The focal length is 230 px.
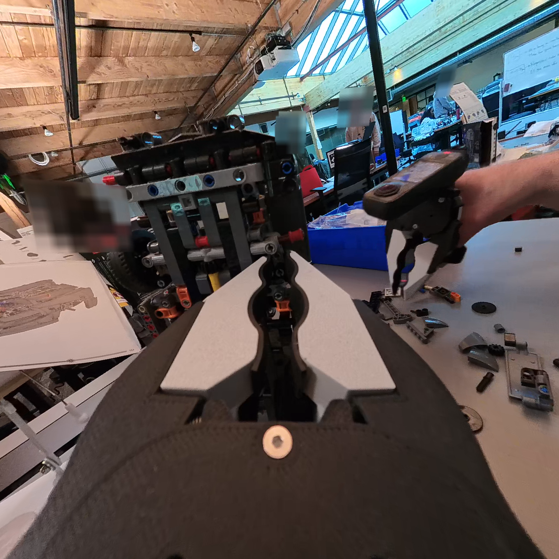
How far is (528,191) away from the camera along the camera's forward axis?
0.258 meters

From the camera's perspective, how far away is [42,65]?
3082 mm

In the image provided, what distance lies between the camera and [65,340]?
0.252m

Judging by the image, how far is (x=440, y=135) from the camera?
4929mm

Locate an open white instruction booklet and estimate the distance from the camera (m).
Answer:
(60, 311), 0.284 m

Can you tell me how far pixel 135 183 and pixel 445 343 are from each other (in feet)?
1.129

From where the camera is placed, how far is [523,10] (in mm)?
3910

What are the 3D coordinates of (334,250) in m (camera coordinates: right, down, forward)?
(0.131, -0.068, 0.558)

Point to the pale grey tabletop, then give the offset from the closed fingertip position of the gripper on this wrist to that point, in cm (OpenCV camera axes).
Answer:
(499, 453), offset (16.8, 14.9, 2.8)

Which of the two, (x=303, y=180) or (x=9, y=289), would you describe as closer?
(x=9, y=289)

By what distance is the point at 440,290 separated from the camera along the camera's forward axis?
0.361 meters

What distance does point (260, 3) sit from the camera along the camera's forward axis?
3.562 meters

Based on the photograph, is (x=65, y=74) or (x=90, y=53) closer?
(x=65, y=74)

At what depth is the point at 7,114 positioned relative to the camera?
3713mm

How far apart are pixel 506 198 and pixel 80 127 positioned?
275.11 inches

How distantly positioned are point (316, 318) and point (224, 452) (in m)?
0.050

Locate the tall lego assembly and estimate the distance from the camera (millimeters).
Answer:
(208, 218), 131 millimeters

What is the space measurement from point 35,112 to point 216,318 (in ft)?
20.271

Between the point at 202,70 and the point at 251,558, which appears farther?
the point at 202,70

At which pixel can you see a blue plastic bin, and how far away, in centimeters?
[348, 245], 51.1 centimeters

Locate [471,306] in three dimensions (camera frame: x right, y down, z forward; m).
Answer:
(0.259, 0.037, 0.316)
